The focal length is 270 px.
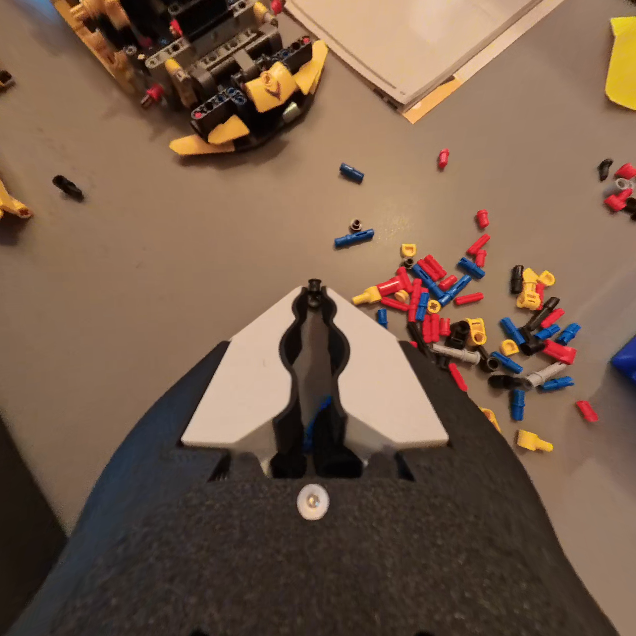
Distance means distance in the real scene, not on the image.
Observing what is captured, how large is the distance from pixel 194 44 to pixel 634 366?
297mm

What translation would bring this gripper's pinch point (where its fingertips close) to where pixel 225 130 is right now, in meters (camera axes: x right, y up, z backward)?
(-0.054, 0.096, -0.005)

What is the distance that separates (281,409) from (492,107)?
0.768 ft

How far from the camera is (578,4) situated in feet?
0.64

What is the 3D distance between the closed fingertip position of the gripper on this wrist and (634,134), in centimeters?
23.4

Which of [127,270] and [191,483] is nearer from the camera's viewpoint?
[191,483]

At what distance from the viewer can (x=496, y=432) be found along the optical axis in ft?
0.21

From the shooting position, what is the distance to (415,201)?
0.17 m

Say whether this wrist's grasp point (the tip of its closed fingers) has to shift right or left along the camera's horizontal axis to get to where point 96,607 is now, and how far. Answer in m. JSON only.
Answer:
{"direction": "left", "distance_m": 0.031}

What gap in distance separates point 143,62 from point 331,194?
0.426ft

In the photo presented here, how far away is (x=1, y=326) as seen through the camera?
0.15 m

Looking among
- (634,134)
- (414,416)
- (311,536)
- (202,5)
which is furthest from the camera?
(634,134)

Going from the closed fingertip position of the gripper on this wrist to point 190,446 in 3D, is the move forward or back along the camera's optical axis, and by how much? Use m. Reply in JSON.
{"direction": "back", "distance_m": 0.089}

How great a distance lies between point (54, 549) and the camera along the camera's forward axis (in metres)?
0.13

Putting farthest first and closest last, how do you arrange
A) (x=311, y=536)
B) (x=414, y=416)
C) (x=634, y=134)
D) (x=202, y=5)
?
(x=634, y=134) > (x=202, y=5) > (x=414, y=416) > (x=311, y=536)

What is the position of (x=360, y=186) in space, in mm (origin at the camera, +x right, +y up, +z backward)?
(27, 83, -168)

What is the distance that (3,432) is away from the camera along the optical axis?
0.14 metres

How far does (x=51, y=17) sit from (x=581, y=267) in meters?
0.40

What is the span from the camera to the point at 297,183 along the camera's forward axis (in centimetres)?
16.8

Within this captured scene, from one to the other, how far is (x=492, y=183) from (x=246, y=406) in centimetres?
19.5

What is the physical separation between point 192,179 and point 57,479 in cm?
18.2

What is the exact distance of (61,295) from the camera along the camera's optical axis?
0.15 meters

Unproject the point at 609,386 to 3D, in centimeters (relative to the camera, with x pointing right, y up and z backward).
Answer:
(15.9, -3.7, -14.6)

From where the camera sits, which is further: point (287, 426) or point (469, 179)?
point (469, 179)

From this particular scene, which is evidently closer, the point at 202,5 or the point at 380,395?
the point at 380,395

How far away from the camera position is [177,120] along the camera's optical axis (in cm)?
17.6

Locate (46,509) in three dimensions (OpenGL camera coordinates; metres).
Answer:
(-0.135, -0.096, -0.133)
